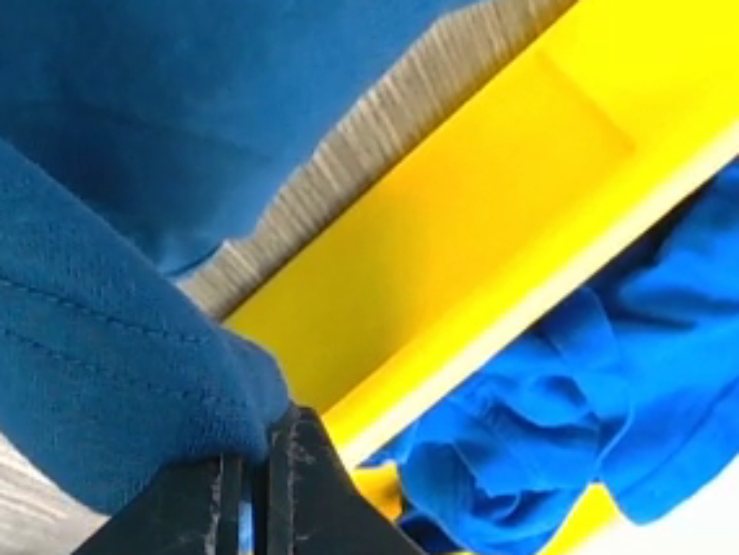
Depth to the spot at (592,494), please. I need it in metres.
0.446 m.
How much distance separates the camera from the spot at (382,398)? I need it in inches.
9.6 in.
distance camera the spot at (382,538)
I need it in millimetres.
88 mm.
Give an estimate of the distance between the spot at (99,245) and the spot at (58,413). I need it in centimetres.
2.3 cm.
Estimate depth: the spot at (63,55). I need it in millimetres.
186 mm.
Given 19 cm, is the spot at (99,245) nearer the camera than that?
Yes.
